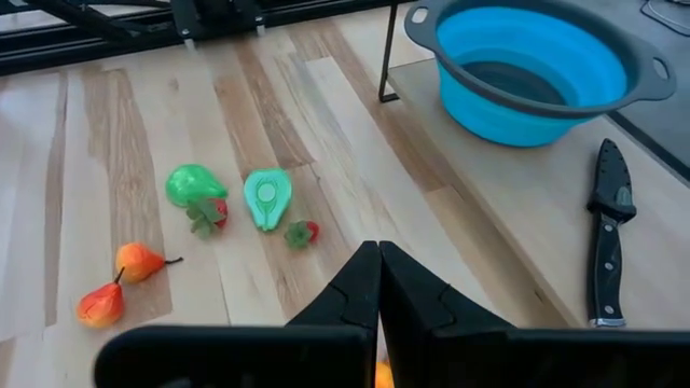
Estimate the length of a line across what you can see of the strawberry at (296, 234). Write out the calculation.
Actual size ~ 3.1 cm
Edge pixels: (285, 234), (317, 234)
Size in pixels = 317 - 285 = 32 px
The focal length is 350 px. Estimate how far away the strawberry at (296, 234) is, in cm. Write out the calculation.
Distance from the camera = focal length * actual size / size in pixels = 350 * 3.1 / 32 = 33.9 cm
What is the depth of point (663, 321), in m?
0.265
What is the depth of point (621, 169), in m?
0.334
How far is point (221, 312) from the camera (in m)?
0.303
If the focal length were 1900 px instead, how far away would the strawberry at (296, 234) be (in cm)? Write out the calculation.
Distance from the camera = focal length * actual size / size in pixels = 1900 * 3.1 / 32 = 184.1 cm
